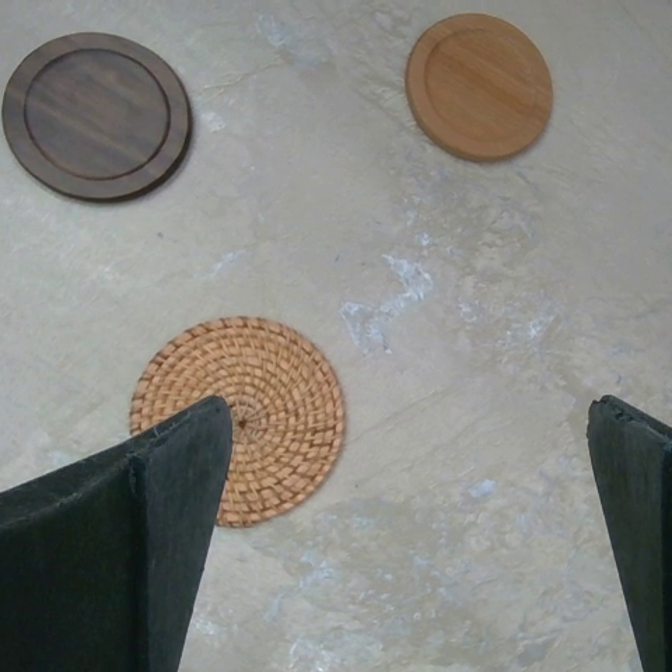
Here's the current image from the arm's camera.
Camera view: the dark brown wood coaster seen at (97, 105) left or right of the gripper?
Left

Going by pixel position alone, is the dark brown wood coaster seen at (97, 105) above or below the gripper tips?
Above

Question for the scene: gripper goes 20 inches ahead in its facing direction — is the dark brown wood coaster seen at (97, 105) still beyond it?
No

